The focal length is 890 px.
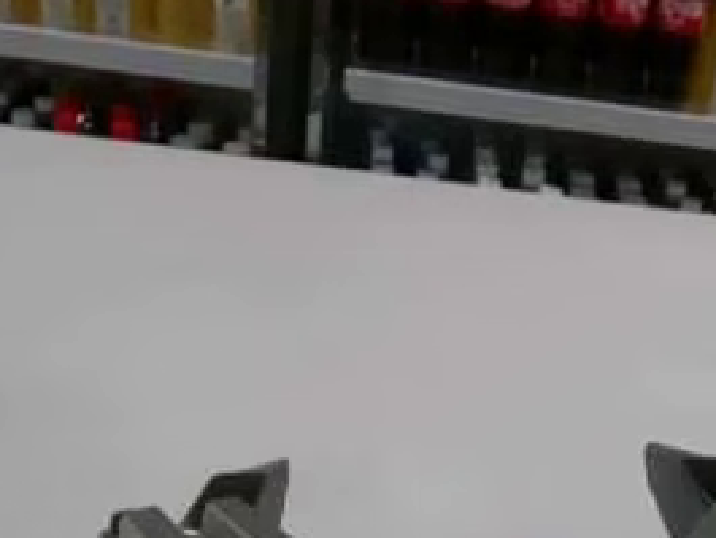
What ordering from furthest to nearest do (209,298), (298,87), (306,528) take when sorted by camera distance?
(298,87)
(209,298)
(306,528)

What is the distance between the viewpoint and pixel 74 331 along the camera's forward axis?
1.481 feet

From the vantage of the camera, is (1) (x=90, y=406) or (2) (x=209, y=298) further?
(2) (x=209, y=298)

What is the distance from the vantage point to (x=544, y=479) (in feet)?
1.257

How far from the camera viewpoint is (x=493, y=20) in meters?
1.108

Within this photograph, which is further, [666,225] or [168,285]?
[666,225]

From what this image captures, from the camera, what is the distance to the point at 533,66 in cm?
113.5

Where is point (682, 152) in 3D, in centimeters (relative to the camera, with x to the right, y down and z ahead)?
(51.4, -18.4, 137.4)

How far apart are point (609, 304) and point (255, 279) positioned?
206 millimetres

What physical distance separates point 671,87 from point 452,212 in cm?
65.2

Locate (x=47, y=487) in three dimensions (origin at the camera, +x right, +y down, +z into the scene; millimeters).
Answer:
(-120, 86, 360)

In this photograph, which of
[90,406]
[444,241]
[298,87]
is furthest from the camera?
[298,87]

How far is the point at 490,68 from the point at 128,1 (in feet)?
1.500

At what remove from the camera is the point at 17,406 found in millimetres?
400

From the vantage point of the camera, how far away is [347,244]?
553mm

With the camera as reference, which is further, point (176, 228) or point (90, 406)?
point (176, 228)

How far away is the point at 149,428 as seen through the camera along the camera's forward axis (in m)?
0.394

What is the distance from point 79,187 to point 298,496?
0.997 ft

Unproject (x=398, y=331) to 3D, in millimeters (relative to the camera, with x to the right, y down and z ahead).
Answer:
(22, 33, 474)

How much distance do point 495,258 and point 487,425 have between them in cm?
16.4

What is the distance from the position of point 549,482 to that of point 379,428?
0.080 m

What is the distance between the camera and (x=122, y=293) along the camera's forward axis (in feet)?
1.589

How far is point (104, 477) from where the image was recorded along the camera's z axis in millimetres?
368
